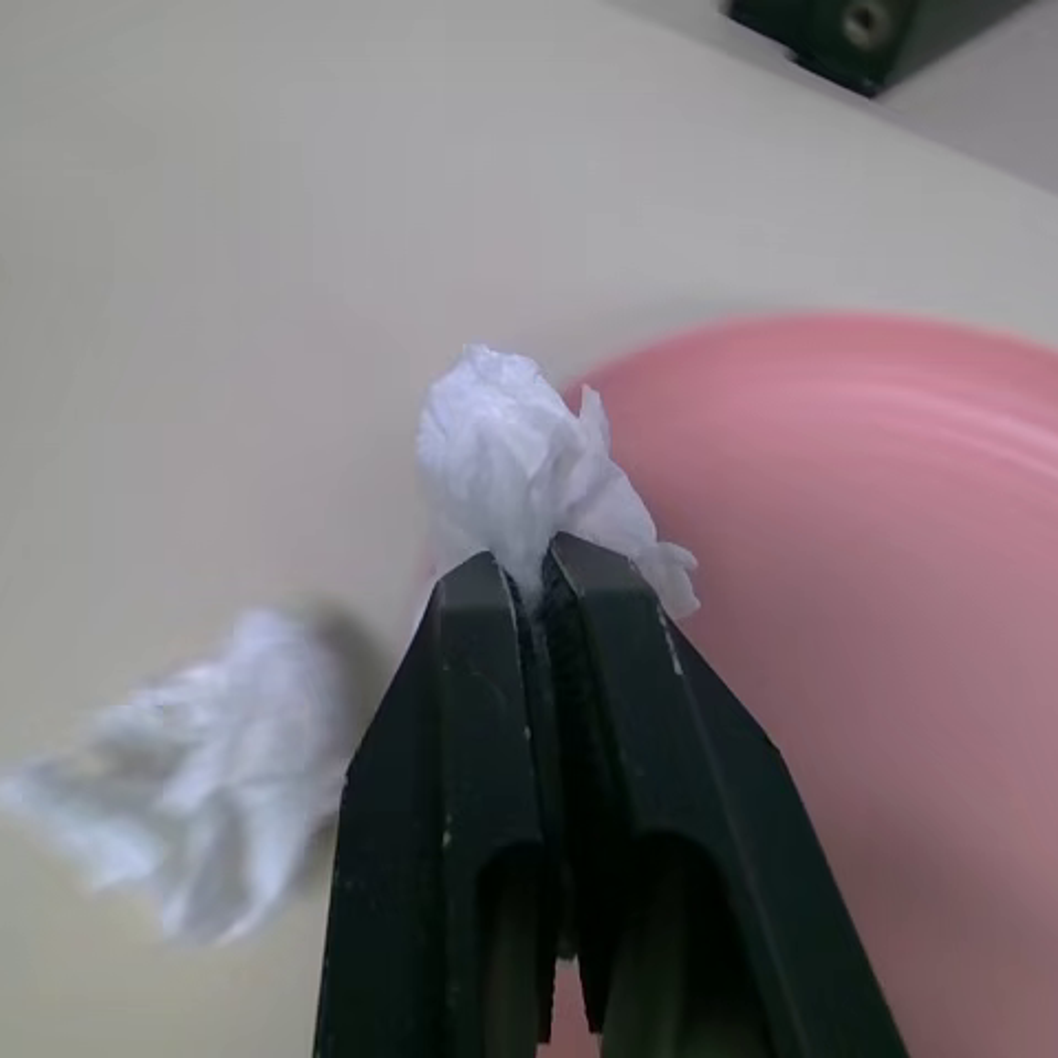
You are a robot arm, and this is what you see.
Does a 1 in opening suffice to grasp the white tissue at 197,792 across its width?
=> no
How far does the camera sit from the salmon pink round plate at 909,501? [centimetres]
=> 19.9 cm
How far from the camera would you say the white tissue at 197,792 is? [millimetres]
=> 146 mm
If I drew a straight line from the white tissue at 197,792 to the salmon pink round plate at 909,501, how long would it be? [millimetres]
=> 166 mm
